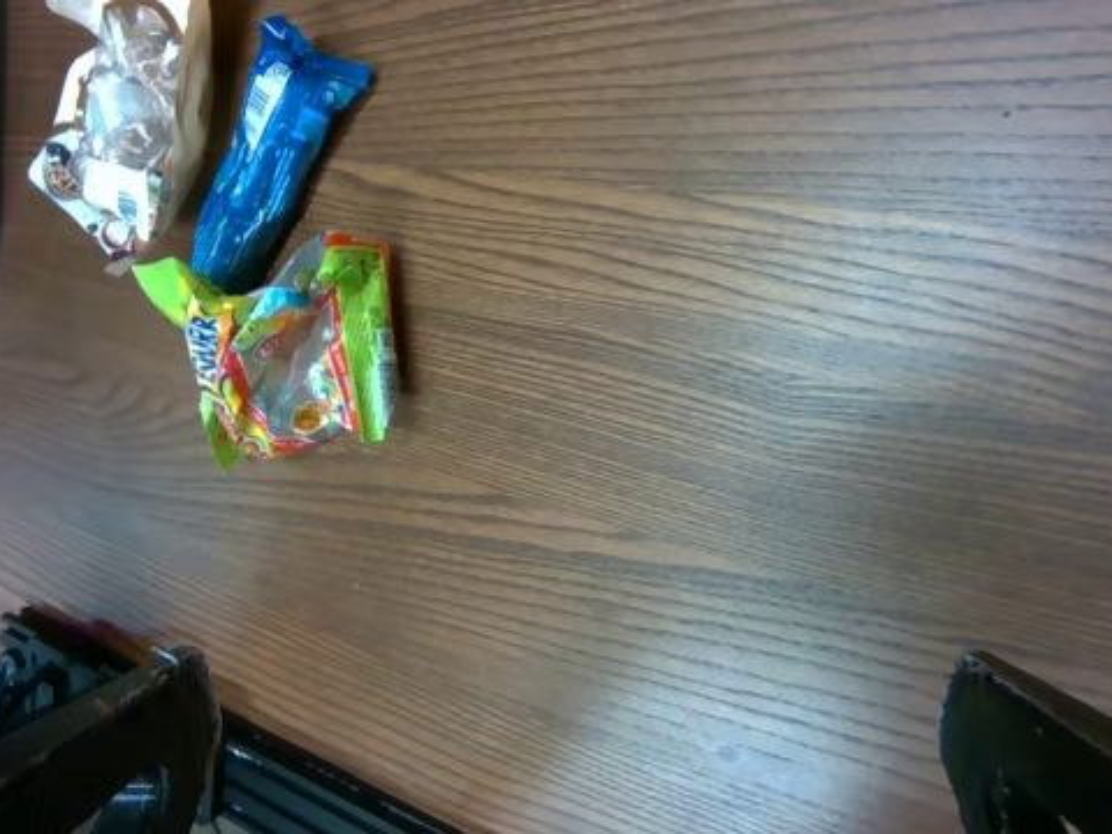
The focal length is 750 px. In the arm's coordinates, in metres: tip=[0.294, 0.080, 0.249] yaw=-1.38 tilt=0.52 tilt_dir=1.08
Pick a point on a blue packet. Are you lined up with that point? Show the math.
Blue packet: pixel (306, 82)
Spot straight below the gripper: (815, 436)
Offset right in the picture: about -0.259 m
Offset up in the picture: about 0.173 m
Picture right, in the arm's axes = (cos(yaw), sin(yaw)) = (cos(-1.38), sin(-1.38)) = (0.190, -0.982)
Picture up, in the arm's axes = (-sin(yaw), cos(yaw)) = (0.982, 0.190)
Move = offset right * picture right + offset up * picture up = -0.259 * (0.190, -0.982) + 0.173 * (0.982, 0.190) = (0.121, 0.287) m
Goal = tip + move = (0.294, 0.080) + (0.121, 0.287) = (0.415, 0.367) m
Distance to move = sqrt(0.121^2 + 0.287^2) = 0.311 m
Lined up (within 0.02 m)? 0.311 >= 0.02, so no
